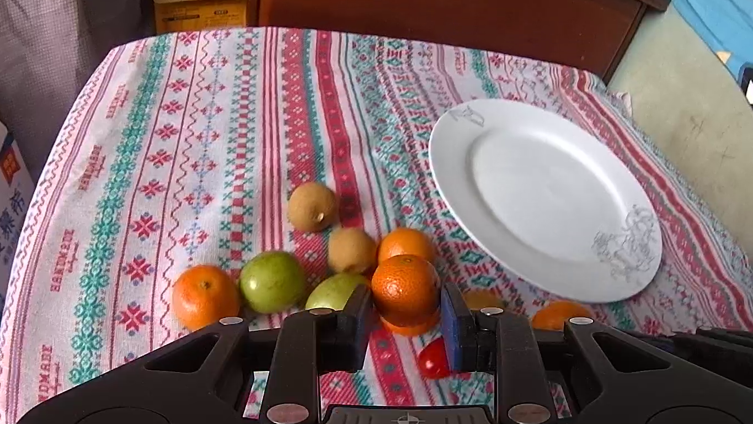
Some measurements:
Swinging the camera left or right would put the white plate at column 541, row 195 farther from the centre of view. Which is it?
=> left
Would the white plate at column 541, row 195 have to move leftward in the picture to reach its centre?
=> yes
